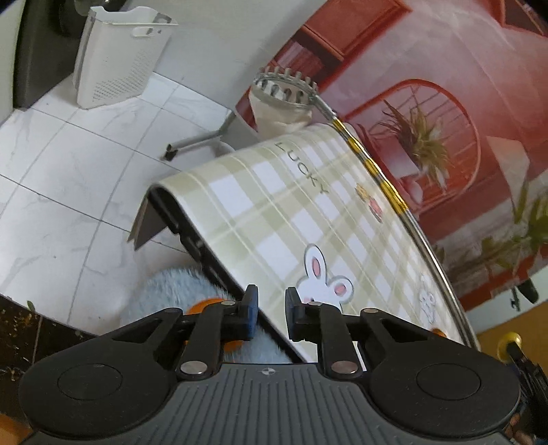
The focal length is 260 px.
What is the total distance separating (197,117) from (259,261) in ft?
3.274

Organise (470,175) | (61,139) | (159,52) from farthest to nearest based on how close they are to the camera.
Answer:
(159,52), (470,175), (61,139)

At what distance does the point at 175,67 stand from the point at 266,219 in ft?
3.807

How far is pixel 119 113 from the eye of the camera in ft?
2.445

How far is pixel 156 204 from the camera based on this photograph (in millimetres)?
178

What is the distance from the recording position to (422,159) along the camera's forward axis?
0.679 meters

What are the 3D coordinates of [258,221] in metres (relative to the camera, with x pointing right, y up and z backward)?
(-0.009, 0.007, -0.216)

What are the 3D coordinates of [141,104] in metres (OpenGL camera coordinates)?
(-0.510, 0.503, -0.834)

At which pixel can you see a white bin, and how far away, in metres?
(116, 54), 0.574 metres

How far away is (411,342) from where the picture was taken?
0.213 feet

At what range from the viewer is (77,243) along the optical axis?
0.499 metres

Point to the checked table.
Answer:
[281, 205]

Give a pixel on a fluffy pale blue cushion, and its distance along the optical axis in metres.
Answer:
[171,294], 0.161 metres

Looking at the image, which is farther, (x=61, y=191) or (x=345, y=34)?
(x=345, y=34)

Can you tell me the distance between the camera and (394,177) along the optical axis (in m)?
0.756

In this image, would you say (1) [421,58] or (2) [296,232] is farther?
(1) [421,58]

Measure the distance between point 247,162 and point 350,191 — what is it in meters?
0.194

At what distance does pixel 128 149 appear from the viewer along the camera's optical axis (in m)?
0.714

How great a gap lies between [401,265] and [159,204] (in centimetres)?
37.0

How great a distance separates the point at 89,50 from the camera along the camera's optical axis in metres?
0.498
